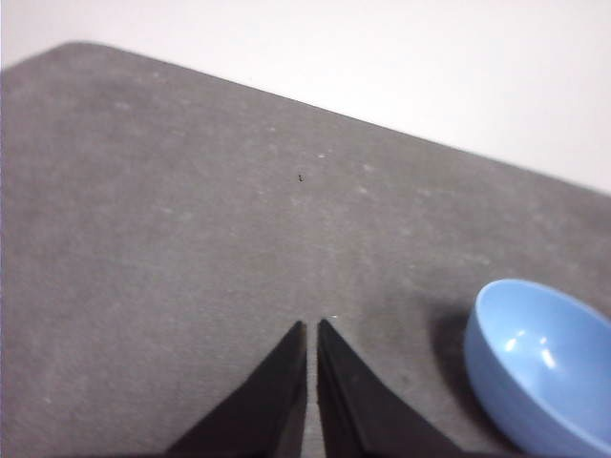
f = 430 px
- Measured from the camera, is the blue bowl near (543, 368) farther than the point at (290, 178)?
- Nope.
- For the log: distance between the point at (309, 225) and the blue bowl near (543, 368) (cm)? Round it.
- 22 centimetres.
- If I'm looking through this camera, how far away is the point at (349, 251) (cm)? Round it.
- 39 centimetres.
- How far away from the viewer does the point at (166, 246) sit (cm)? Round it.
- 32 centimetres.
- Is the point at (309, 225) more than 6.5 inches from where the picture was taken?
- Yep.
